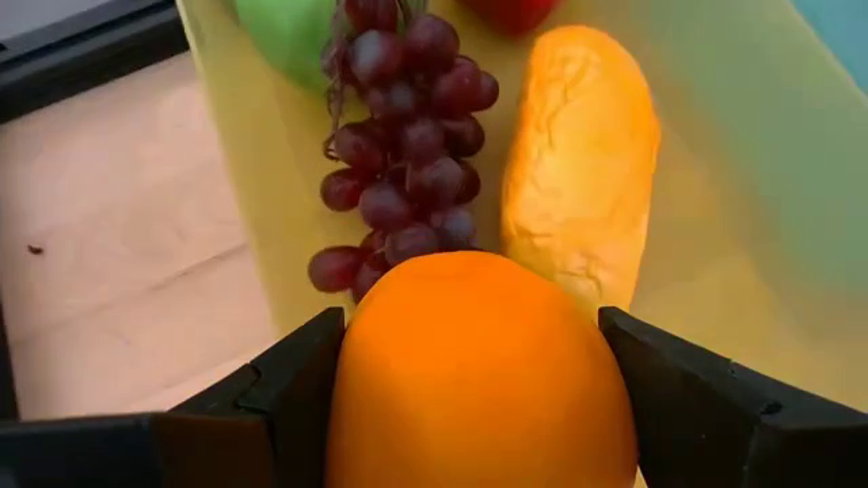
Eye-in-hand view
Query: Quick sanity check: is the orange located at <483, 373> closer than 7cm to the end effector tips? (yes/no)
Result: yes
